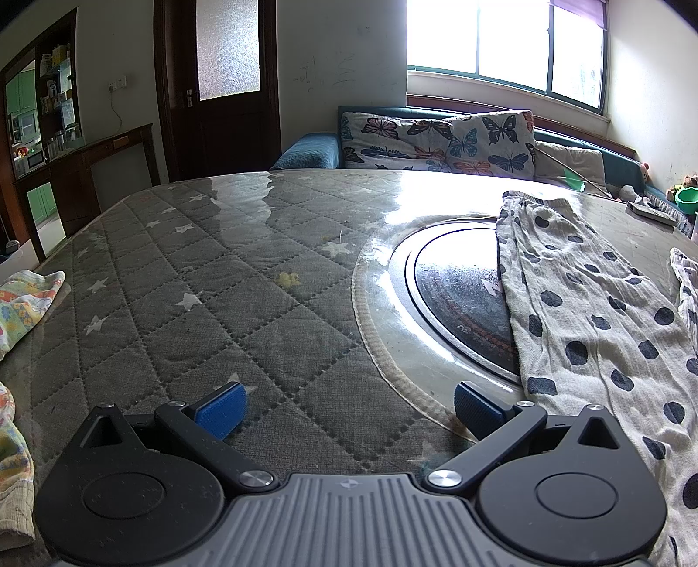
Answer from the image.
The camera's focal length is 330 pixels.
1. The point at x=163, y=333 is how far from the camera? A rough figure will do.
Close to 18 cm.
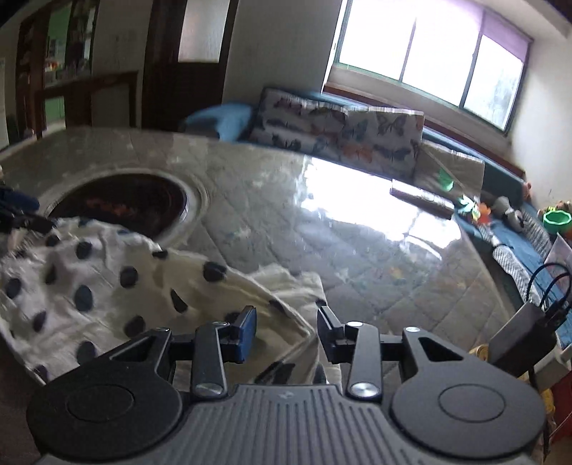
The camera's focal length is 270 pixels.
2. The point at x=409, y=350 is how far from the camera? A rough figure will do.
Close to 7 cm.
